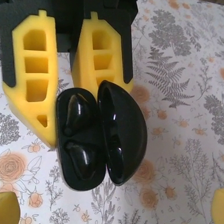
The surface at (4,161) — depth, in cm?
31.5
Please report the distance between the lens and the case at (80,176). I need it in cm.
9.7
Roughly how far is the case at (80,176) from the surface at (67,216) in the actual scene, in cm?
23.7
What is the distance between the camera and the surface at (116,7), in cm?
11.9
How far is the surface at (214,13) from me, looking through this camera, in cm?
64.5
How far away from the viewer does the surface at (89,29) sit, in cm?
11.4
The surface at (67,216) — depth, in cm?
30.1
